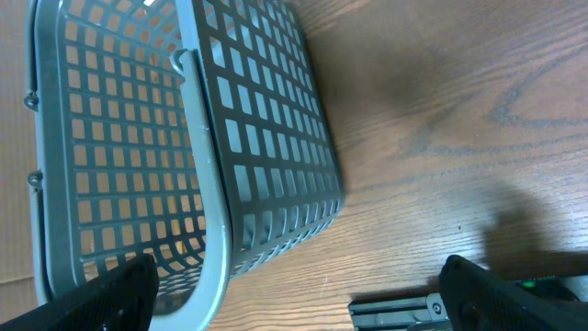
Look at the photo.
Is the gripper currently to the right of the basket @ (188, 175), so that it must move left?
yep
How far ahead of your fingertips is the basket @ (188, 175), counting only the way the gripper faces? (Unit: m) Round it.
0.35 meters
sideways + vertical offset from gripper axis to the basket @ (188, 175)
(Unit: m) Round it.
0.17 meters to the left and 0.15 meters down
